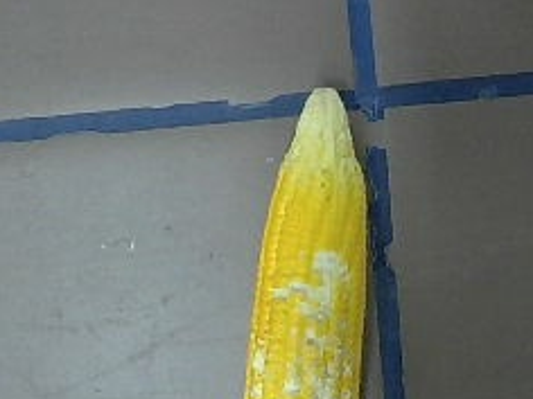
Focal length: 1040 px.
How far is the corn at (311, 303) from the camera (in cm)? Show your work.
Real size ~ 4.8 cm
Opposite edges: (255, 298), (365, 308)
Size in the image = sqrt((365 - 255)**2 + (308 - 298)**2) = 110 px
Distance from the camera = focal length * real size / size in the image = 1040 * 4.8 / 110 = 45.4 cm
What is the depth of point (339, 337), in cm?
44.6
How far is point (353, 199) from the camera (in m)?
0.45
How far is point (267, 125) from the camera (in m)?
0.48
